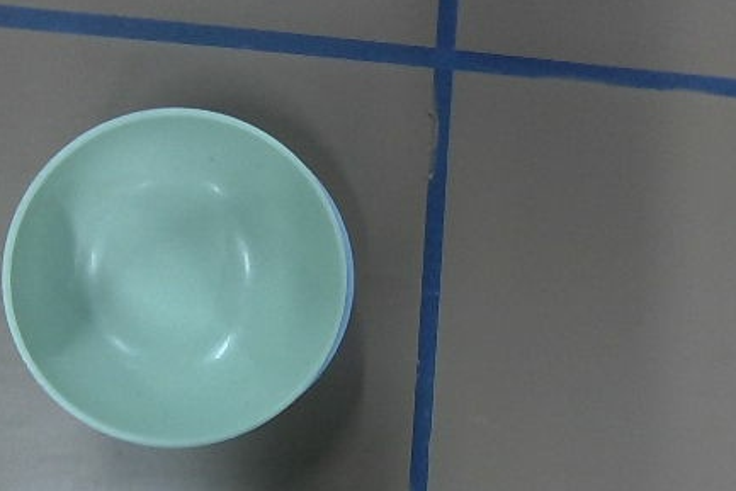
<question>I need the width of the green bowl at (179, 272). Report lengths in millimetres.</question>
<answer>137 mm</answer>
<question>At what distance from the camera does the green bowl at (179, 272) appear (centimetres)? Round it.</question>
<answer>That's 37 cm.</answer>
